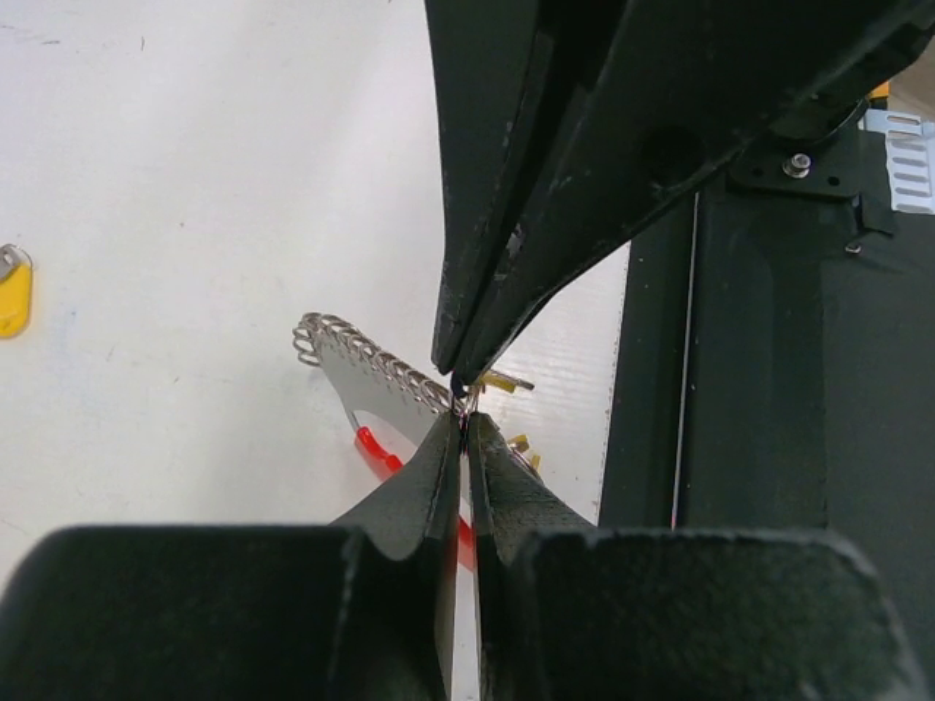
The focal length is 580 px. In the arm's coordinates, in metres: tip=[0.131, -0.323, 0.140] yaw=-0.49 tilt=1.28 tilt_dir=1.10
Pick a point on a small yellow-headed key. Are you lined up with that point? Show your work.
Small yellow-headed key: pixel (15, 262)
Where the gripper would land if lowered straight down: (485, 502)
Error right in the image ≈ -0.272 m
Error up in the image ≈ 0.138 m
Image right, in the arm's axes = (cos(yaw), sin(yaw)) = (cos(-0.49), sin(-0.49)) = (0.882, -0.471)
Image up, in the arm's axes = (-sin(yaw), cos(yaw)) = (0.471, 0.882)
Move = error right × image right + error up × image up = -0.272 × (0.882, -0.471) + 0.138 × (0.471, 0.882) = (-0.175, 0.250) m
Goal = tip + move = (0.131, -0.323) + (-0.175, 0.250) = (-0.044, -0.073) m
Length of the move = √((-0.175)² + 0.250²) = 0.305 m
Lined up (within 0.02 m)? 0.305 ≥ 0.02, so no
